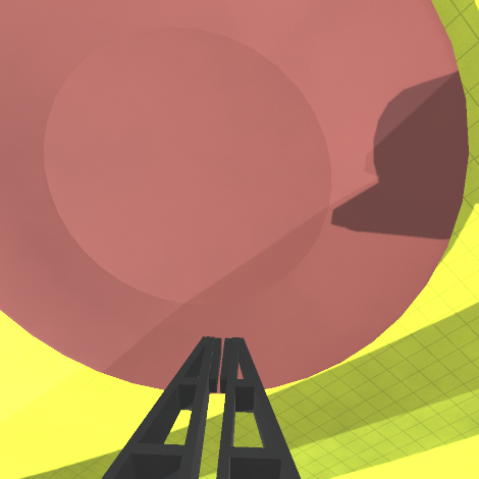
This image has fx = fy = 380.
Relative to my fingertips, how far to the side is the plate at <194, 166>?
My estimate is 1.8 cm left.
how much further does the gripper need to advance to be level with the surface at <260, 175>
The surface at <260, 175> is 6.6 cm ahead.
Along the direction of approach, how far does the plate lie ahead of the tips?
Something like 6.8 cm.
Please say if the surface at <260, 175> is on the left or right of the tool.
Right, as far as I can tell.
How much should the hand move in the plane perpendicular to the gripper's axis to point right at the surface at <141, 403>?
6.7 cm left and 12.6 cm down should do it.
